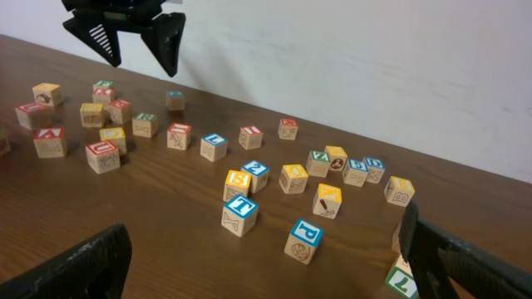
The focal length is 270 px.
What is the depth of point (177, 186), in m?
0.359
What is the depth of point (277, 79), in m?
0.604
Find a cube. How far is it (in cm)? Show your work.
Location: (253, 167)
Opposite edges: (251, 160), (263, 187)
Size in the image = √((263 − 251)² + (187 − 160)²) = 30 px
Real size ≈ 4.1 cm
Distance from the camera = focal length × real size / size in the image = 270 × 4.1 / 30 = 36.9 cm
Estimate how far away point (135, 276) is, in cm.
24.6
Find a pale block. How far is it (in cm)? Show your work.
Location: (400, 191)
Opposite edges: (395, 203), (402, 178)
Size in the image = √((402 − 395)² + (203 − 178)²) = 26 px
Real size ≈ 3.9 cm
Distance from the camera = focal length × real size / size in the image = 270 × 3.9 / 26 = 40.5 cm
